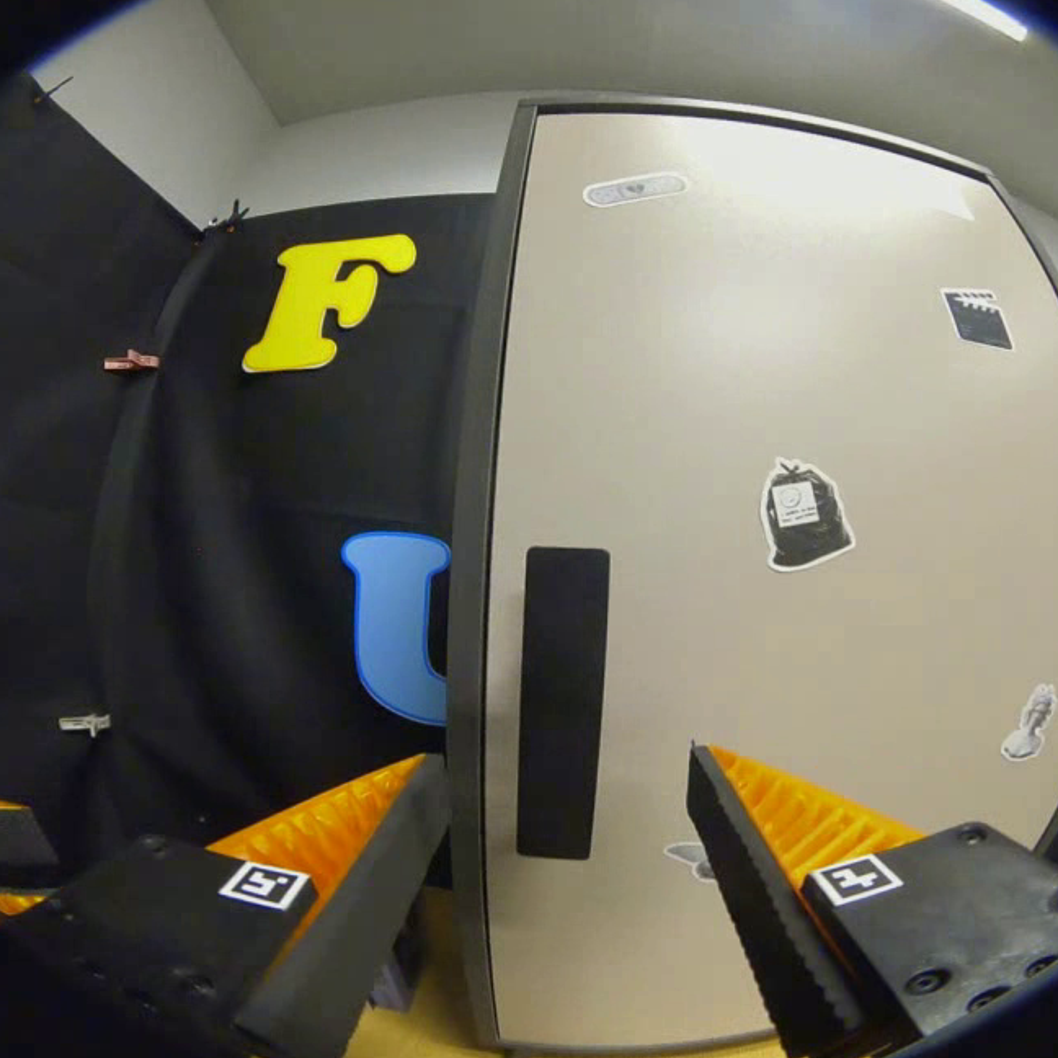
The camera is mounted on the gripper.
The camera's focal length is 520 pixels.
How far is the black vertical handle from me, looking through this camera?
It's roughly 19.9 cm from the lens.

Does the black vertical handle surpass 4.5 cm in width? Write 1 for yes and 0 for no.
0

